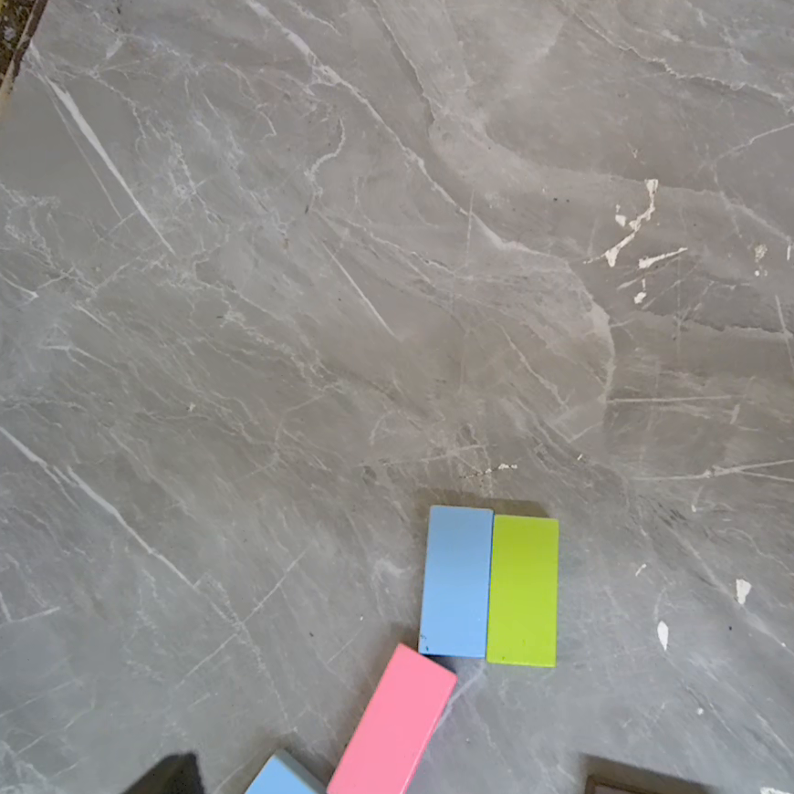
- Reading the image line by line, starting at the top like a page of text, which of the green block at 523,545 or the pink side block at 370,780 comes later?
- the pink side block
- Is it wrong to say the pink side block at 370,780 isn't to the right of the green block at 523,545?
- no
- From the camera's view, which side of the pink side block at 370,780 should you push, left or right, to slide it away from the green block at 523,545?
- right
